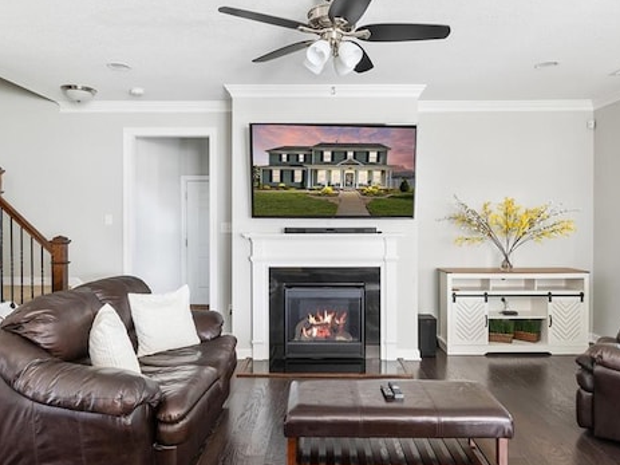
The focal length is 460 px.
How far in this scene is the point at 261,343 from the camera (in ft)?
15.2

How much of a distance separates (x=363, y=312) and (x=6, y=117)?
452 centimetres

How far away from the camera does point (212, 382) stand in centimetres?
277

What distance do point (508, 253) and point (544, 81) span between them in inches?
71.9

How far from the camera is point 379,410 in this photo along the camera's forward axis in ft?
7.75

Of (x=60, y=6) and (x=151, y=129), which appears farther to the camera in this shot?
(x=151, y=129)

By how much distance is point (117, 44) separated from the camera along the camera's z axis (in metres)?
3.43

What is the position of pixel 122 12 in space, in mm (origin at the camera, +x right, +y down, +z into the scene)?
(-1173, -1375, 2890)

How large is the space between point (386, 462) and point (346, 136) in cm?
296

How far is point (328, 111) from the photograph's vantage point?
4622 mm

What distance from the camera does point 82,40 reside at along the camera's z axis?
336cm

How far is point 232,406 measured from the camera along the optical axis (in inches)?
137

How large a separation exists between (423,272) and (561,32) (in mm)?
2770

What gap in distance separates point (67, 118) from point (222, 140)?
177 cm

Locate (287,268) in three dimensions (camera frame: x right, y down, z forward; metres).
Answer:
(-0.22, 0.35, 4.58)

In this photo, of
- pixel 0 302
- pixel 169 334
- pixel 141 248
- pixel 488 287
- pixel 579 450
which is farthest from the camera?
pixel 141 248

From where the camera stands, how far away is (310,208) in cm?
465

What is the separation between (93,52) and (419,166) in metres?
3.40

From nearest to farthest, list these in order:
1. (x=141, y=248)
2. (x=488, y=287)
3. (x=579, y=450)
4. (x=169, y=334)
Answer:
1. (x=579, y=450)
2. (x=169, y=334)
3. (x=488, y=287)
4. (x=141, y=248)

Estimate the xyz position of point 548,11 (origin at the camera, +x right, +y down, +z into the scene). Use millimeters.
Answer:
(1496, -1387, 2863)

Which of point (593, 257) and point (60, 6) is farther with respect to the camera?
point (593, 257)

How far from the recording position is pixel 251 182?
4.66 metres

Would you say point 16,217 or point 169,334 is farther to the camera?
point 16,217
